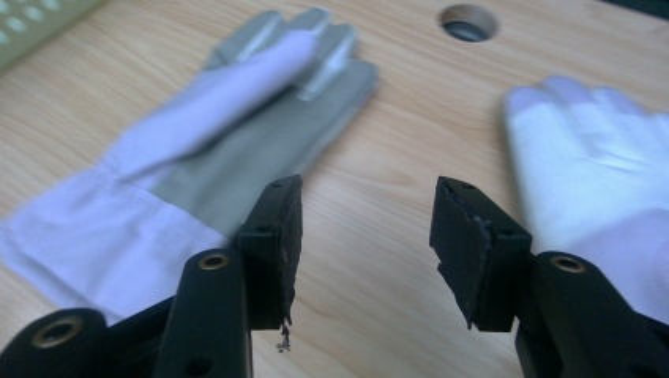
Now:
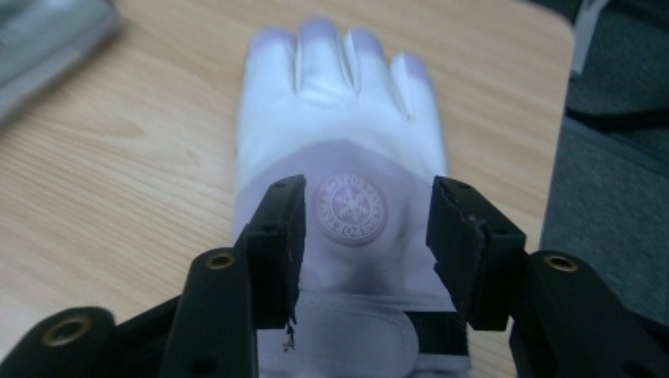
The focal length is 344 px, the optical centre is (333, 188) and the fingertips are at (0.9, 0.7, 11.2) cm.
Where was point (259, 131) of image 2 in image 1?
[563, 194]
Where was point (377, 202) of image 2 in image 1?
out of view
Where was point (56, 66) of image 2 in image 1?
[342, 123]
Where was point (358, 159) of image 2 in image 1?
out of view
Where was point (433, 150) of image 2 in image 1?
out of view
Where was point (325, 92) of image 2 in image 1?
[626, 160]
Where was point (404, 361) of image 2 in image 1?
out of view
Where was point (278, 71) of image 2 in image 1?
[558, 134]
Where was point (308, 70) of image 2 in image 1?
[594, 136]
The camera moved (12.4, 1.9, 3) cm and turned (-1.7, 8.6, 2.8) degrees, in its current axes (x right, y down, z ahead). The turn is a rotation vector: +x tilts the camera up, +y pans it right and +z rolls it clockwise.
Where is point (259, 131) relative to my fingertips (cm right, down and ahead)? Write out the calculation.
In image 1: (563, 194)
Lens distortion: small
Corrected for the turn = (563, 194) rotated by (1.7, -8.6, -2.8) degrees = (494, 175)
Disparity in x = 494 - 259 = 235 px
Pixels from centre = 494 - 333 = 161 px
Depth = (focal length · move right - pixels from centre · move ahead) / disparity = (344 · 12.4 - 161 · 3) / 235 = (4265.6 - 483) / 235 = 3782.6 / 235 = 16.1 cm
Right of the camera = (x - centre x) · depth / focal length = (259 - 333) · 16.1 / 344 = -3.5 cm
Down from the camera = (y - centre y) · depth / focal length = (131 - 188) · 16.1 / 344 = -2.7 cm
From the fingertips = (right, down, depth) - fingertips = (-3.5, -2.7, 16.1) - (0.9, 0.7, 11.2) = (-4.4, -3.4, 4.9) cm
Between the fingers? no
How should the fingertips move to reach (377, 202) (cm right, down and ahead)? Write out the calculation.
In image 1: out of view, so can't triangulate
Depth by eye ≈ 14.2 cm
Right of the camera = (x - centre x) · depth / focal length = (377 - 333) · 14.2 / 344 = 1.8 cm
Down from the camera = (y - centre y) · depth / focal length = (202 - 188) · 14.2 / 344 = 0.6 cm
From the fingertips = (right, down, depth) - fingertips = (1.8, 0.6, 14.2) - (0.9, 0.7, 11.2) = (0.9, -0.1, 3.0) cm
Between the fingers? no
